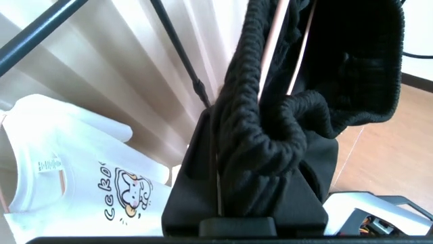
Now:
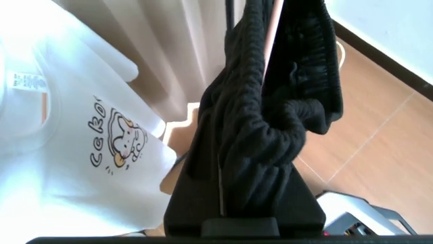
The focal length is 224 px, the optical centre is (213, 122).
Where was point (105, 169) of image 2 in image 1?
[119, 220]
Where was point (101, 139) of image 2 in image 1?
[111, 195]
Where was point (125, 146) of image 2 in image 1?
[133, 197]
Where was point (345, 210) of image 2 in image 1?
[354, 206]
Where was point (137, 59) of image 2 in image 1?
[130, 121]
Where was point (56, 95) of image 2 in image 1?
[69, 169]
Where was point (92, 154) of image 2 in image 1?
[105, 210]
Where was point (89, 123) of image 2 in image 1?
[99, 184]
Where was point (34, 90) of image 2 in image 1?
[53, 170]
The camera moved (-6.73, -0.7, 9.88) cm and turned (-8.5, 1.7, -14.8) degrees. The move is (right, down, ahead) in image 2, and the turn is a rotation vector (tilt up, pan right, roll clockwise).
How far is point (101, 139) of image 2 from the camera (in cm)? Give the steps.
Match in image 1: (111, 195)
Lens distortion: small
With the camera's turn undone = (111, 195) rotated by (8.5, -1.7, 14.8) degrees = (95, 132)
Shift in y = 132 - 139 = -7 px, too small to triangulate
Depth: about 47.5 cm
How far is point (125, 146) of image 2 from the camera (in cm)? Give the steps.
Match in image 1: (133, 197)
Lens distortion: small
With the camera's turn undone = (133, 197) rotated by (8.5, -1.7, 14.8) degrees = (116, 140)
Shift in x = 116 - 125 = -9 px, too small to triangulate
Depth: about 57.4 cm
